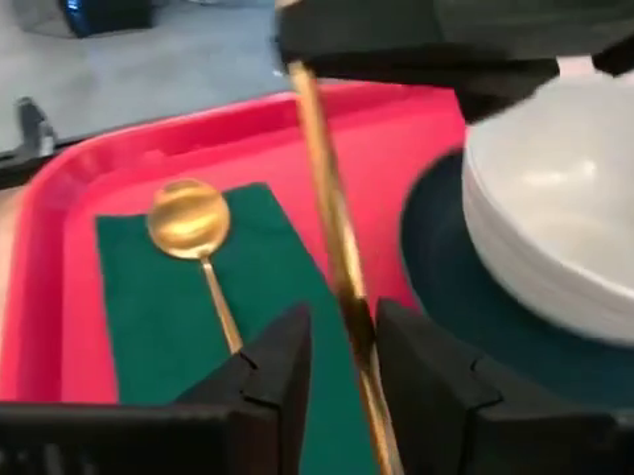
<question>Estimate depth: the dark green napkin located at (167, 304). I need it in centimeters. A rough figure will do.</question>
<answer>roughly 24 cm</answer>
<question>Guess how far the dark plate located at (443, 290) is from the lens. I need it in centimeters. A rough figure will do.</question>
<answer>roughly 23 cm</answer>
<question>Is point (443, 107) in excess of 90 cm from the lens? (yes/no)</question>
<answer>no</answer>
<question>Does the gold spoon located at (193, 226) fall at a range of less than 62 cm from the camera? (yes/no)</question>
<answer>yes</answer>
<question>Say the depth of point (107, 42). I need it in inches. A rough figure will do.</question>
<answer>roughly 95 in</answer>
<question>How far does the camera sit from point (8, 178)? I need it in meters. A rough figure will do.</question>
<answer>roughly 0.31 m</answer>
